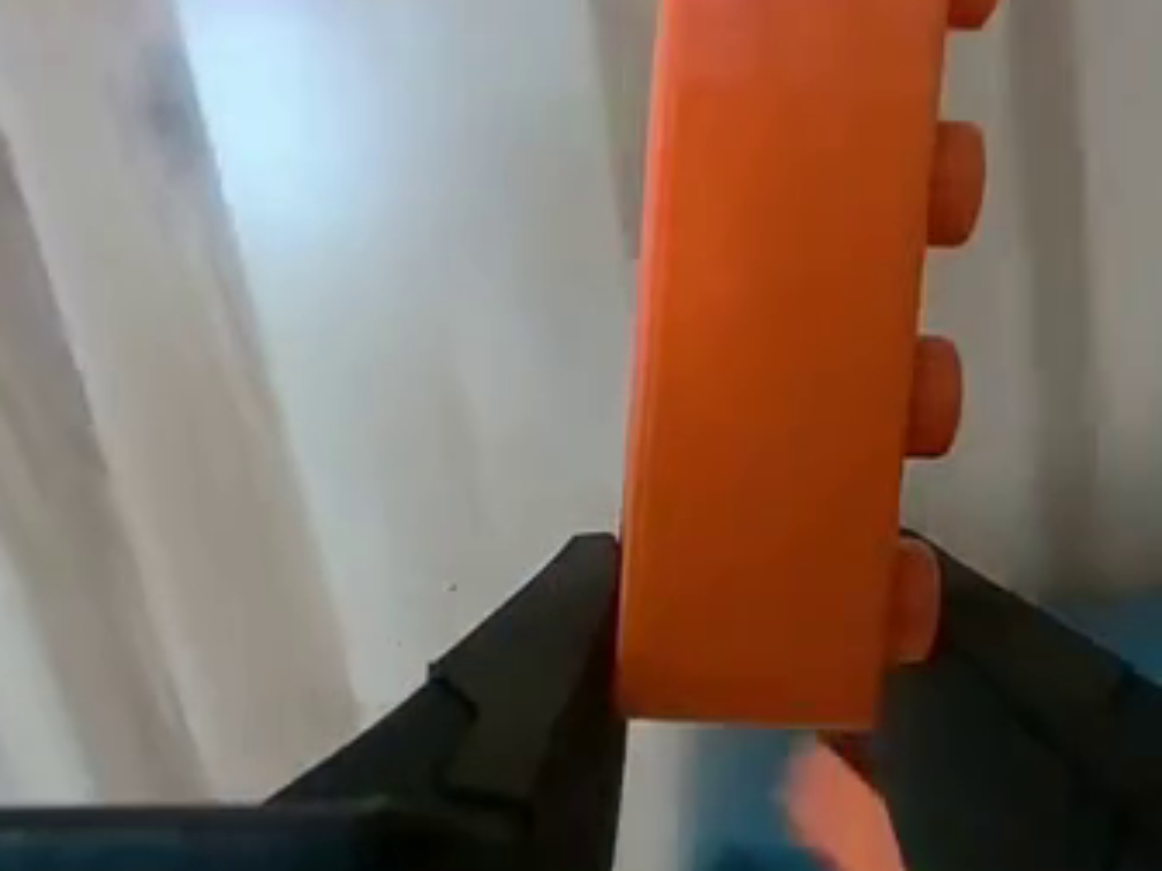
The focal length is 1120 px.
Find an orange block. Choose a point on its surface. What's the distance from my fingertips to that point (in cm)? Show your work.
Where the fingertips would meet: pixel (736, 592), depth ≈ 11.0 cm
Orange block: pixel (779, 247), depth ≈ 8.0 cm
Forward = object depth - fingertip depth = 8.0 - 11.0 = -3.0 cm
Right of the fingertips ≈ 0.0 cm
Down from the fingertips ≈ -3.0 cm
Total distance = √(forward² + right² + down²) = √((-3.0)² + 0.0² + (-3.0)²) = 4.2 cm
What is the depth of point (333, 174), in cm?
24.6
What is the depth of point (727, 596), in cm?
8.1
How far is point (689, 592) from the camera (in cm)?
8.1
